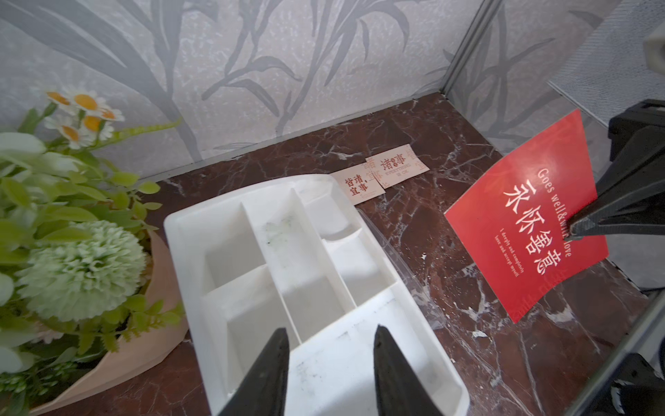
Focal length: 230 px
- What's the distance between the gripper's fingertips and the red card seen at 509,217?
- 15.0 cm.
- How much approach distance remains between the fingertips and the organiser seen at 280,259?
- 13.3 cm.
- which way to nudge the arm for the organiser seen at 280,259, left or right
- Left.
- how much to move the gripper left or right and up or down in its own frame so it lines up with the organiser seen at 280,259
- Left by 5.3 cm, down by 6.8 cm.
